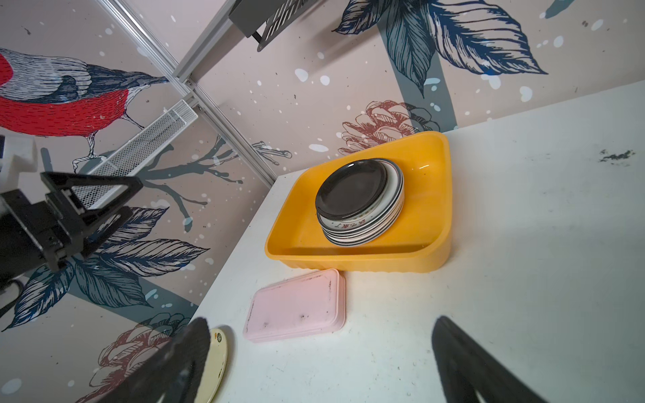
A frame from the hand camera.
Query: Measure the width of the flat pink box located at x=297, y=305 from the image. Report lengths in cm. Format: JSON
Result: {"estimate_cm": 9.5}
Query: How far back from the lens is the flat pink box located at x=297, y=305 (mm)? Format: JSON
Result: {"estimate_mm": 379}
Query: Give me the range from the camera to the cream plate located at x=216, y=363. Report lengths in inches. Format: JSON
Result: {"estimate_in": 17.1}
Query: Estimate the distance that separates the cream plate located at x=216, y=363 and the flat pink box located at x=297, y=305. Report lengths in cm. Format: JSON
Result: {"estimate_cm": 21.3}
